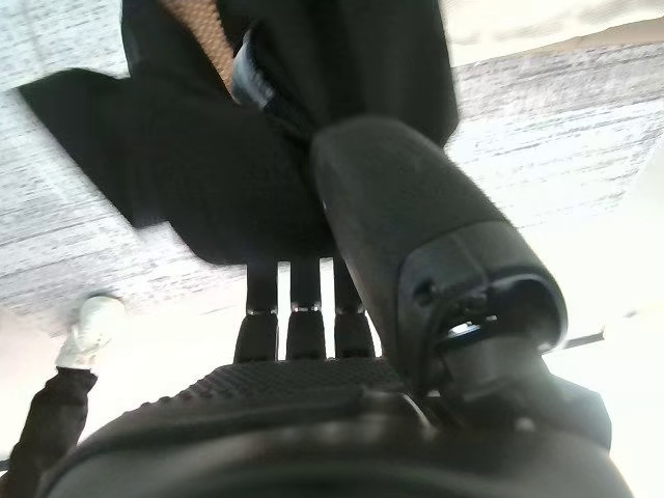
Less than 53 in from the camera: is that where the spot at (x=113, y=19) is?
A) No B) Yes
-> B) Yes
